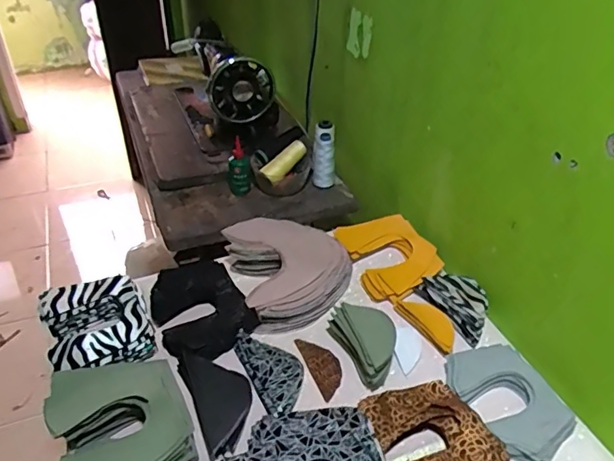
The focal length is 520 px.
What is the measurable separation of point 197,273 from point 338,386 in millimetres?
287

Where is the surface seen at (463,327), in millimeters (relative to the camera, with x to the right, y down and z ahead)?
(228, 141, 751)

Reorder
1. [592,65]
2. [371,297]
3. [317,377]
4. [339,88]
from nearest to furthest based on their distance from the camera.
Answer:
[592,65] → [317,377] → [371,297] → [339,88]

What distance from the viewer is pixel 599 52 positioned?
1.729 feet

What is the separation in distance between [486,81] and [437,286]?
0.303 meters

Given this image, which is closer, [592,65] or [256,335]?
[592,65]

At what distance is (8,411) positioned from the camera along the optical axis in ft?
4.748

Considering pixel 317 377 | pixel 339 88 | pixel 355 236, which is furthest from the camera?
pixel 339 88

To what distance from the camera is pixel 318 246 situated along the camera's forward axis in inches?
31.90

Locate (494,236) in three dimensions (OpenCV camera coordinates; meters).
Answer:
(0.269, 0.008, 0.735)

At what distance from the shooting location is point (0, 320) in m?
1.693

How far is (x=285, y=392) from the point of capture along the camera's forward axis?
0.661 meters

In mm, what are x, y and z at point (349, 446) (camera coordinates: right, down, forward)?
(48, 248, 591)

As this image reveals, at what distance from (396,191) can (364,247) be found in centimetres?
14.4

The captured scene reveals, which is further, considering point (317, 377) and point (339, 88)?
point (339, 88)

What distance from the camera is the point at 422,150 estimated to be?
868 millimetres

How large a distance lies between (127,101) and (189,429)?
1.038 m

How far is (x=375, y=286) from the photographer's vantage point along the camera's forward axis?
827mm

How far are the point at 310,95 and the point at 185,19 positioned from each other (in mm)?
1314

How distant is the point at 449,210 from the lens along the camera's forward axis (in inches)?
32.83

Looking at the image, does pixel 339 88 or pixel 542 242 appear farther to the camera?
pixel 339 88

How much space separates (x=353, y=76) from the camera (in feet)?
3.513

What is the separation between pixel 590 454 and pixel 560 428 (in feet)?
0.147
